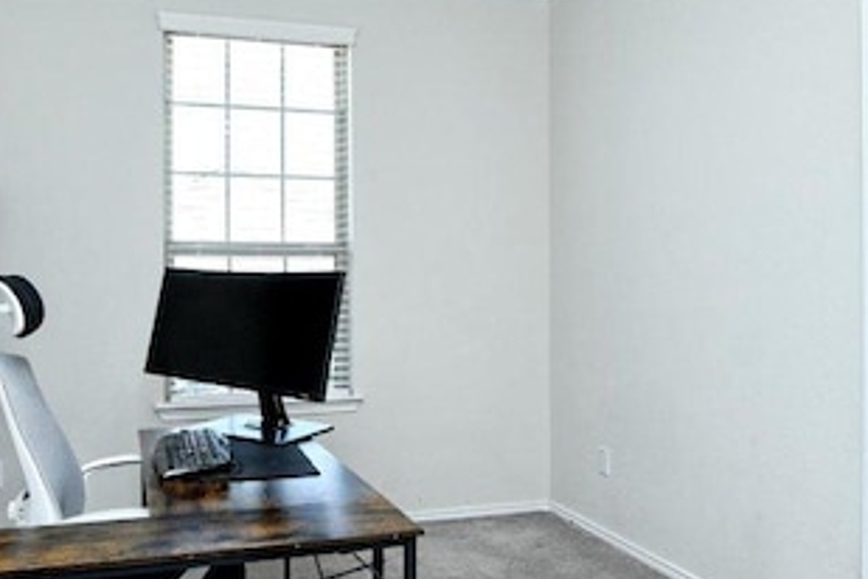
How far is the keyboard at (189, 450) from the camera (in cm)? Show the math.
Endpoints: (154, 458), (230, 446)
True span ≈ 21.6 cm
Apparent span = √((230 - 154)² + (458 - 446)²) = 77 px
Focal length ≈ 850 px
Distance = focal length · true span / apparent span = 850 · 21.6 / 77 = 238.4 cm
